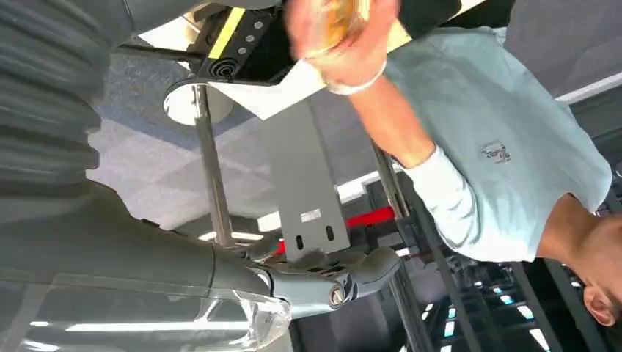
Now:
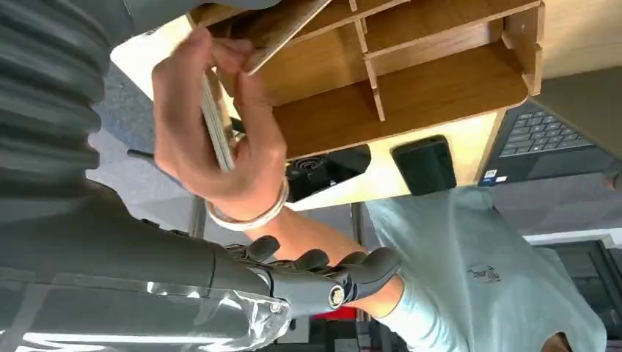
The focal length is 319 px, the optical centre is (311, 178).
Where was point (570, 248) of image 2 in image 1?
[606, 98]
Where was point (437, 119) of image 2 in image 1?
out of view
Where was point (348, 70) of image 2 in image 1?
out of view
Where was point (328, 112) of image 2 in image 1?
out of view
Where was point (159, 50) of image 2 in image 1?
out of view
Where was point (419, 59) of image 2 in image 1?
out of view
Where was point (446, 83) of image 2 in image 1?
out of view
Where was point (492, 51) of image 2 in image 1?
out of view
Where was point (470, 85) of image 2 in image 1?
out of view
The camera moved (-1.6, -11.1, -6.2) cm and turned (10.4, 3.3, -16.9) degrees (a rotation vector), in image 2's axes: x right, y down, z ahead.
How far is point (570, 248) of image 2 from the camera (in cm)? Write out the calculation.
Same point in image 1: (606, 98)
Lens distortion: small
With the camera's turn undone = (606, 98) rotated by (-10.4, -3.3, 16.9) degrees = (574, 240)
Shift in y = 240 − 248 = -8 px, too small to triangulate
Depth ≈ 315.2 cm
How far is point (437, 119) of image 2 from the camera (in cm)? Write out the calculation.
Same point in image 1: out of view, so can't triangulate
Depth ≈ 22.7 cm
